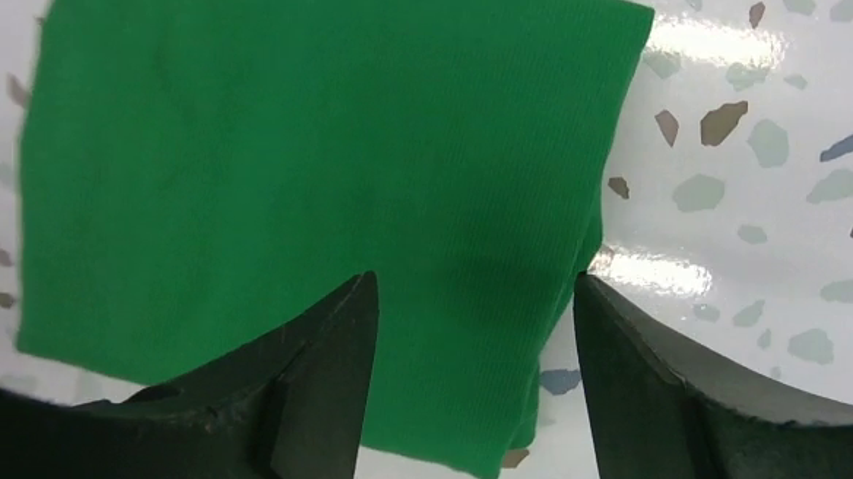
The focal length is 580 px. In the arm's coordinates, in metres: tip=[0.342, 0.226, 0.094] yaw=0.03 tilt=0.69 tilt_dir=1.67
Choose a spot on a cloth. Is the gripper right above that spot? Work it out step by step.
Cloth: at (297, 94)
Where the gripper would land: (484, 243)
Offset right in the picture ≈ -0.065 m
Offset up in the picture ≈ 0.051 m
Picture right, in the arm's axes = (cos(yaw), sin(yaw)) = (cos(0.03), sin(0.03)) = (1.000, 0.030)
Picture up, in the arm's axes = (-sin(yaw), cos(yaw)) = (-0.030, 1.000)
Move = offset right × picture right + offset up × picture up = -0.065 × (1.000, 0.030) + 0.051 × (-0.030, 1.000) = (-0.067, 0.049) m
Target = tip + move = (0.342, 0.226) + (-0.067, 0.049) = (0.275, 0.275) m
Distance to move = √((-0.067)² + 0.049²) = 0.083 m
Lined up (within 0.02 m)? 0.083 ≥ 0.02, so no
